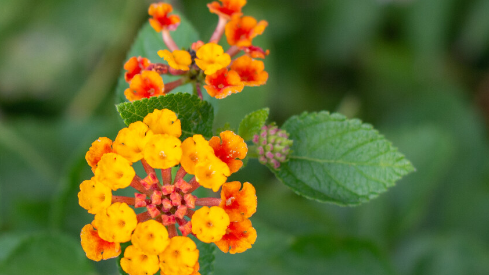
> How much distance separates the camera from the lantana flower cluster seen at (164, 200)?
Around 12.9 cm
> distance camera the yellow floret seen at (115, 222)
Around 12.2 cm
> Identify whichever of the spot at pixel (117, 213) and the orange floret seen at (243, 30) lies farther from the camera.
The orange floret seen at (243, 30)
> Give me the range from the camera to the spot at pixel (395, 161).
Around 13.4 cm
